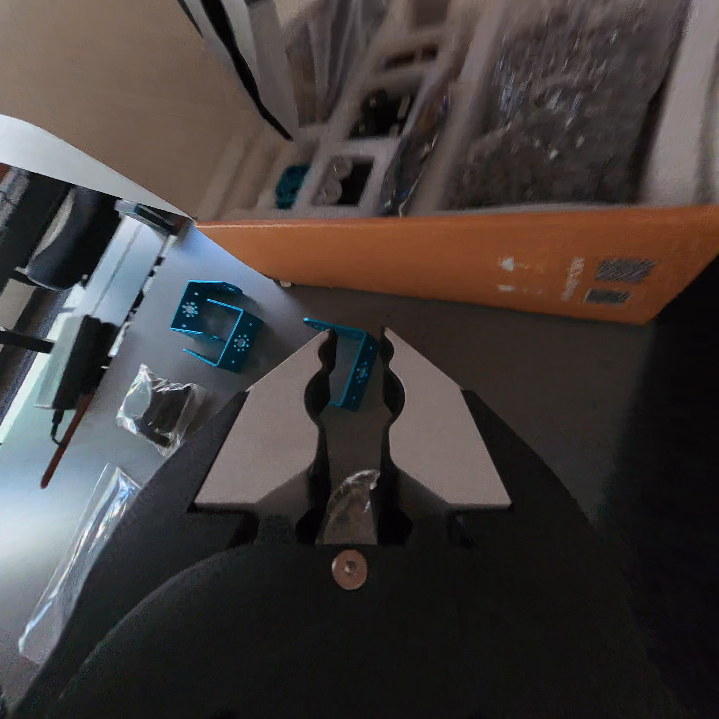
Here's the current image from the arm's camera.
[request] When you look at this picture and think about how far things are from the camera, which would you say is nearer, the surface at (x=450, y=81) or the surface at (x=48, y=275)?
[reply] the surface at (x=450, y=81)
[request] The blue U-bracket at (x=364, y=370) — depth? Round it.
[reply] 9 inches
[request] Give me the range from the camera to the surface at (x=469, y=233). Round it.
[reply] 5 inches
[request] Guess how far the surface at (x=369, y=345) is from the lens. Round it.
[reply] 9 inches
